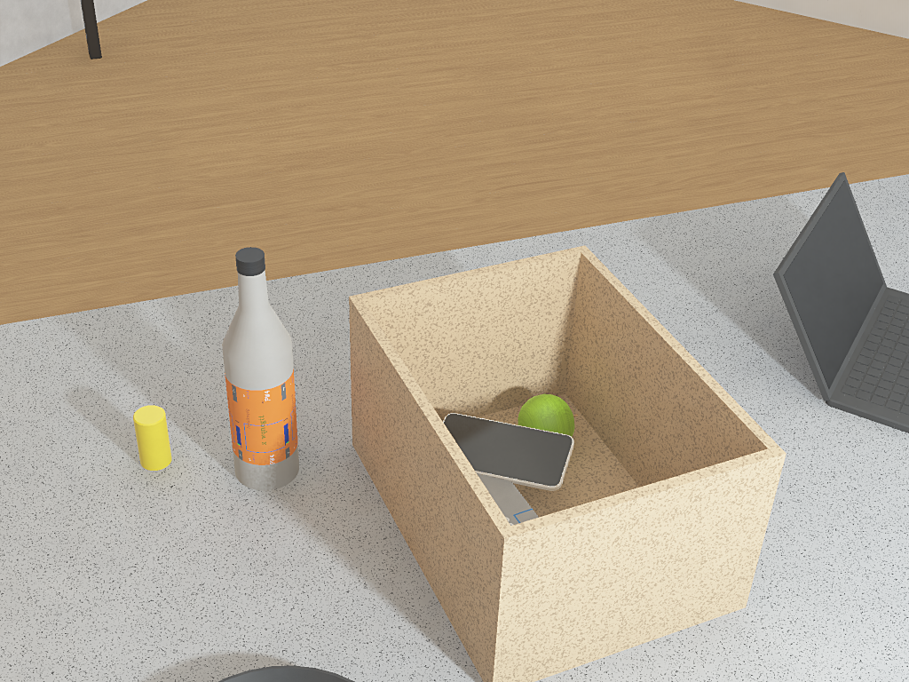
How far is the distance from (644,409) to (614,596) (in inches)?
10.64

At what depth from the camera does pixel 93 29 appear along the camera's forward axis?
12.640ft

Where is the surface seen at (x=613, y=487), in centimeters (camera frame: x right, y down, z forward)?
(18.8, 17.3, 142.9)

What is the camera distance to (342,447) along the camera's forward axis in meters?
1.48

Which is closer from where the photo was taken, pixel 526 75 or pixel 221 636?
pixel 221 636

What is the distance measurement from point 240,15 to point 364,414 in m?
3.17

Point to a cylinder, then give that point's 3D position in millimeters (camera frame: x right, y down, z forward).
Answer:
(152,438), at (-350, 112, 1399)

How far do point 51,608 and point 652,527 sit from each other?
0.63m

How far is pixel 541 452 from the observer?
138.9 cm

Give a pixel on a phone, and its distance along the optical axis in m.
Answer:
(512, 450), 1.395 m

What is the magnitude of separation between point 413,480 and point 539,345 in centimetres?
30.3

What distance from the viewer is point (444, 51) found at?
4055mm

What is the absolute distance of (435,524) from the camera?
48.62 inches

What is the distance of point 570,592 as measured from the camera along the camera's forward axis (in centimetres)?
114.3

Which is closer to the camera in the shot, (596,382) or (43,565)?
(43,565)

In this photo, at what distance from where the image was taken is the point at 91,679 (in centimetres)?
118.9

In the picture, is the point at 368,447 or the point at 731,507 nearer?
the point at 731,507

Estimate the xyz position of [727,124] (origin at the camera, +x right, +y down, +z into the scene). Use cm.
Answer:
(83.0, -65.7, 367.9)

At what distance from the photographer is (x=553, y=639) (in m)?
1.18
